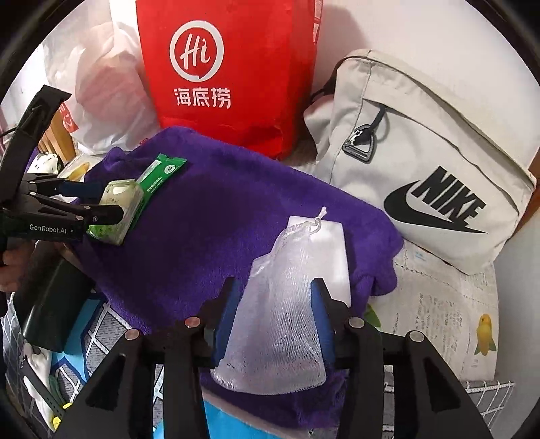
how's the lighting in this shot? bright and fairly even
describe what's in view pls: A black gripper reaches over a purple container holding a crumpled white plastic item and a green pack, with bags standing behind it.
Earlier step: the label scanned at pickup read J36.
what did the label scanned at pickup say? The label read J36.
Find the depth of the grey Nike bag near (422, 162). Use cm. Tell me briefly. Close to 15.4 centimeters.
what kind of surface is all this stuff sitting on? a patterned cloth
